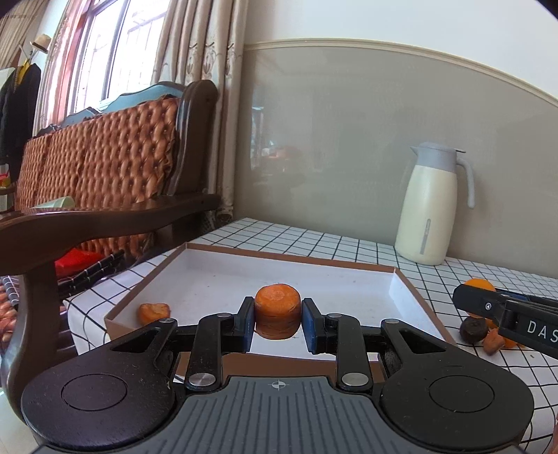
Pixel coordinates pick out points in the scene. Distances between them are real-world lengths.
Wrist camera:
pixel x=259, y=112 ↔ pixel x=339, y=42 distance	32.1 cm
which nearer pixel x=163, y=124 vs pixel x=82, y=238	pixel x=82, y=238
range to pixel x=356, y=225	68.8 cm
